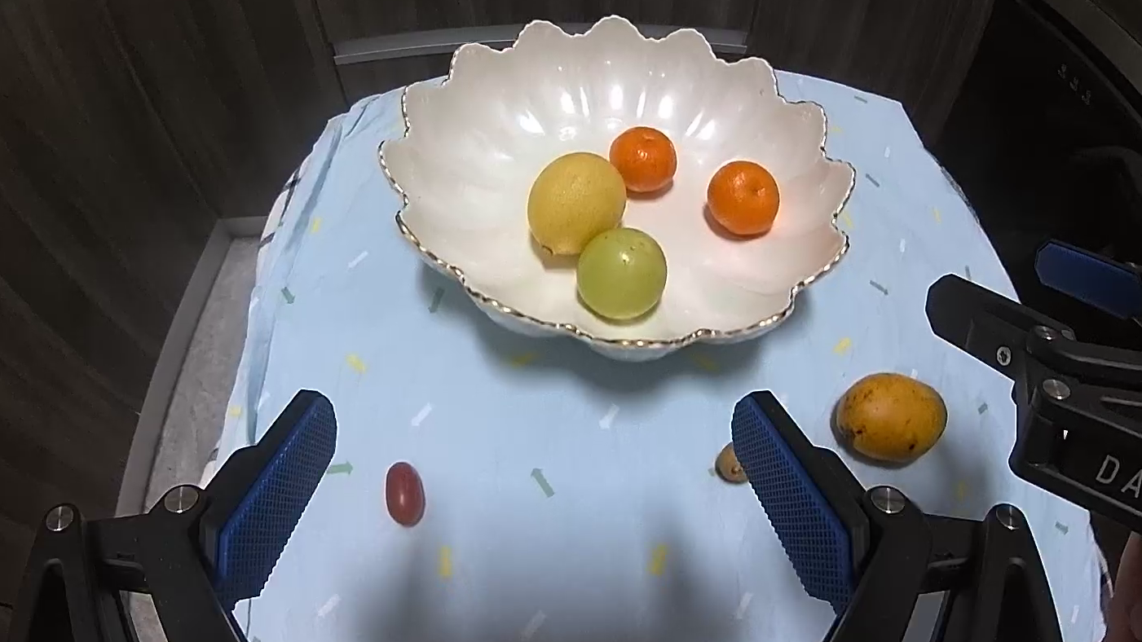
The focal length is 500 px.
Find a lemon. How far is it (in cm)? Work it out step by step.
Pixel: (578, 195)
Endpoints: (531, 232), (616, 170)
Apparent size = √((616 - 531)² + (232 - 170)²) = 105 px
Actual size ≈ 5.9 cm
Depth = focal length × actual size / apparent size = 500 × 5.9 / 105 = 28.1 cm
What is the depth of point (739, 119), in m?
0.34
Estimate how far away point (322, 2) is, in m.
0.57
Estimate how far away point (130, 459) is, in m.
0.58
